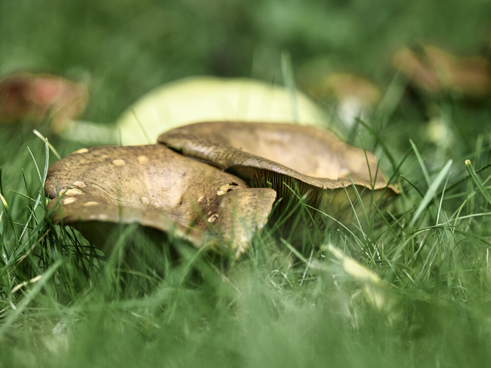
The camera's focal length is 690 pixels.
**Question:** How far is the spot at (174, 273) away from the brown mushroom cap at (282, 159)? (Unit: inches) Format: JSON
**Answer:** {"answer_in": 2.9}

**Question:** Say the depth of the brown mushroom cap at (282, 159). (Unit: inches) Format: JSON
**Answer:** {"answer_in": 10.2}

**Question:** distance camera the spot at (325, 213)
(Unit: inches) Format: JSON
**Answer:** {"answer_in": 9.2}

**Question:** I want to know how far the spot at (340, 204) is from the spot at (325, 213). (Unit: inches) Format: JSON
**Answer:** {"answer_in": 0.2}

